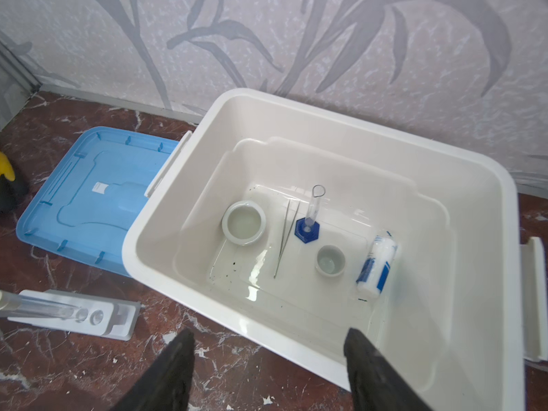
From the viewpoint of this photo, the spot at x=357, y=21 is 314 millimetres away.
The direct distance between the bowl at pixel x=244, y=223 and the box at pixel x=473, y=231 works out to 293 millimetres.
Of the box at pixel x=473, y=231 and the bowl at pixel x=244, y=223, the one sitting further away is the bowl.
From the lens, the spot at x=311, y=239 is about 381 millimetres away.
The spot at x=306, y=298 is at a depth of 347 millimetres.
The spot at x=190, y=214 has a depth from the camera of 277 millimetres.
Comparing the spot at x=81, y=99 with the spot at x=201, y=216, the nearer to the camera is the spot at x=201, y=216.
Along the camera's viewing axis, the spot at x=113, y=324 is 302 millimetres out.
